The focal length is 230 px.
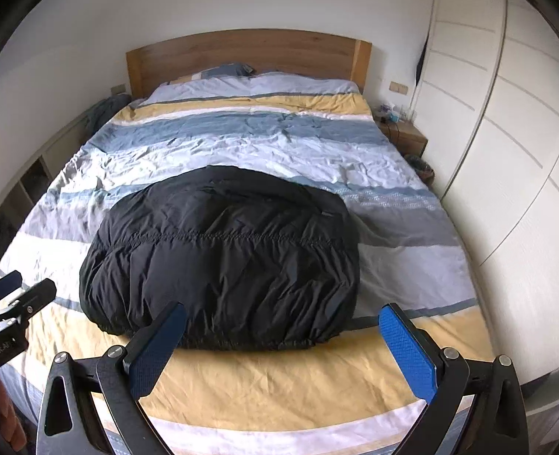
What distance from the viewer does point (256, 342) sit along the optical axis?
304mm

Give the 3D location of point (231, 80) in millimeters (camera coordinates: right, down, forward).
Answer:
(-315, -959, 1234)

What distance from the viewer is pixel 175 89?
1203 millimetres

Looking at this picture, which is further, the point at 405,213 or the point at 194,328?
the point at 405,213

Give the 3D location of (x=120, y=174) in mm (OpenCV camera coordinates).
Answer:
(-613, -210, 705)

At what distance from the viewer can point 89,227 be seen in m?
0.514

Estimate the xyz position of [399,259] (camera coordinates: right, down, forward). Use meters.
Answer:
(0.293, 0.076, 0.497)

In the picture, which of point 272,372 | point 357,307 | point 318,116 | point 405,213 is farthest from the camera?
point 318,116

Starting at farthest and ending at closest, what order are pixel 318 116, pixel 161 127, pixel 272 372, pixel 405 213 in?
1. pixel 318 116
2. pixel 161 127
3. pixel 405 213
4. pixel 272 372

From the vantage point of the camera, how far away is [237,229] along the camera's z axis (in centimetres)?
36.5

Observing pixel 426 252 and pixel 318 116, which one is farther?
pixel 318 116

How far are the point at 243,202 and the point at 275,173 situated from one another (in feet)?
1.046

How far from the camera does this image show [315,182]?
26.58 inches

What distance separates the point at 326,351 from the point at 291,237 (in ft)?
0.701

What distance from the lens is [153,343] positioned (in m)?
0.072

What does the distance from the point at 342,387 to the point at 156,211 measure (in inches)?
19.04

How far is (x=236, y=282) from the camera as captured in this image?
0.307 metres

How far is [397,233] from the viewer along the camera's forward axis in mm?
556

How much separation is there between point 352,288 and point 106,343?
48.7 cm

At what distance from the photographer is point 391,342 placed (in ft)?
0.298

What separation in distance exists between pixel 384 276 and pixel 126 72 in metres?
2.203

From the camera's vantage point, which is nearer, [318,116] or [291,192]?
[291,192]

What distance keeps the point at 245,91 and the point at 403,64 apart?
1265 mm
